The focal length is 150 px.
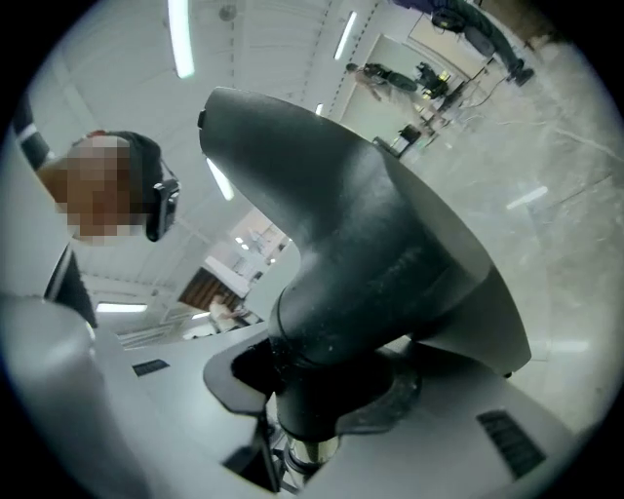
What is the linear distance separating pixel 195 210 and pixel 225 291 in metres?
2.33

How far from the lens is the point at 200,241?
3152 millimetres

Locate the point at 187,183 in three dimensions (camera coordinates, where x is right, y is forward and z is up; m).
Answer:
(-2.253, 1.956, 1.176)

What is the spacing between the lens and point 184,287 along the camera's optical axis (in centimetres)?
343.0

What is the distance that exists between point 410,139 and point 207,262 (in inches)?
264.63

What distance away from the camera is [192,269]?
11.358ft

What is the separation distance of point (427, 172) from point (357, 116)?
4177mm

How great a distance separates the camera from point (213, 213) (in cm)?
302.5

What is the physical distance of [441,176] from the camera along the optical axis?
2.824 feet

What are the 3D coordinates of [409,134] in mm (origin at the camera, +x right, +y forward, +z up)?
(2605, 3065, 3240)

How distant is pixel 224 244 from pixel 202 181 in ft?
6.80

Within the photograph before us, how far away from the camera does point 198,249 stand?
10.714ft

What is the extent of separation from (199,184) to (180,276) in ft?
8.56

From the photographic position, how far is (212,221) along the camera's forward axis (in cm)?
315.5

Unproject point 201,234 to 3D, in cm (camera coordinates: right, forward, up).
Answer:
(-282.3, 306.4, 40.4)

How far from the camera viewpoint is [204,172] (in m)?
2.11

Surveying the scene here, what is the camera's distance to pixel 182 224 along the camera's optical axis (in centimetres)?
238.7
